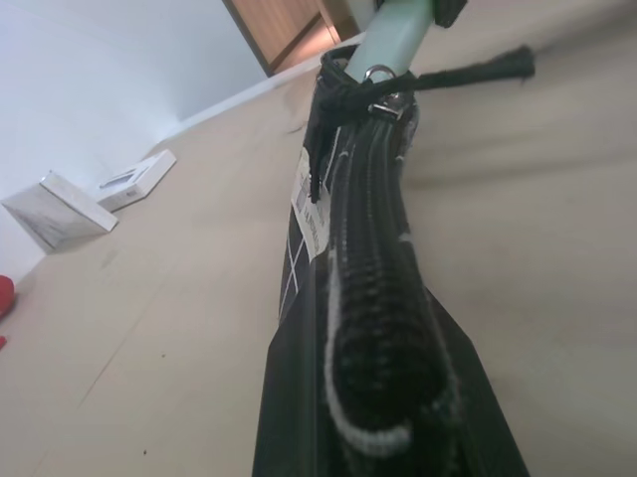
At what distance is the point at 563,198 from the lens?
0.580 feet

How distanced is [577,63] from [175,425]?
32.6 cm

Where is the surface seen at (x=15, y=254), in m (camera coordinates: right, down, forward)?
(-0.435, 0.023, 0.557)

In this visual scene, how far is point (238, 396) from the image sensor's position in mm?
188

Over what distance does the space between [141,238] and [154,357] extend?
217 millimetres

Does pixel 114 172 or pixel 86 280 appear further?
pixel 114 172

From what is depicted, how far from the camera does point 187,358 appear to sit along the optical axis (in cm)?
23.0

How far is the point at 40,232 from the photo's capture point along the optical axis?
58.4cm

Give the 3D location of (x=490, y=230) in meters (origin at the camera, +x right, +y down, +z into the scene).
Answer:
(0.083, -0.004, 0.186)

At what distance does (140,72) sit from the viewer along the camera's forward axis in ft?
2.623

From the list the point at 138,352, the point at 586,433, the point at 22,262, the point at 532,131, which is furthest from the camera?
the point at 22,262

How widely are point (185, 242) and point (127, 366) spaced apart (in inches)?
5.08

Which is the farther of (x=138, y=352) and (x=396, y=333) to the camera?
(x=138, y=352)

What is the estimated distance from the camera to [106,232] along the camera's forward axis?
1.663ft

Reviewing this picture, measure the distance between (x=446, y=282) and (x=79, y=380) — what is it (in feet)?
0.857

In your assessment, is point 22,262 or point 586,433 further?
point 22,262

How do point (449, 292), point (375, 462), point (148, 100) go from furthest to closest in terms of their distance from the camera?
1. point (148, 100)
2. point (449, 292)
3. point (375, 462)

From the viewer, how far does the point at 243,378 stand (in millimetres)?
195

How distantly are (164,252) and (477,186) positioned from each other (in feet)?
0.919

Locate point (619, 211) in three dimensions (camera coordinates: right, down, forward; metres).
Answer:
(0.124, -0.012, 0.157)

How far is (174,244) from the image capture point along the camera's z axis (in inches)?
14.49

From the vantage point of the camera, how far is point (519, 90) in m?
0.263

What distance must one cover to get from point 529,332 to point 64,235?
0.616m
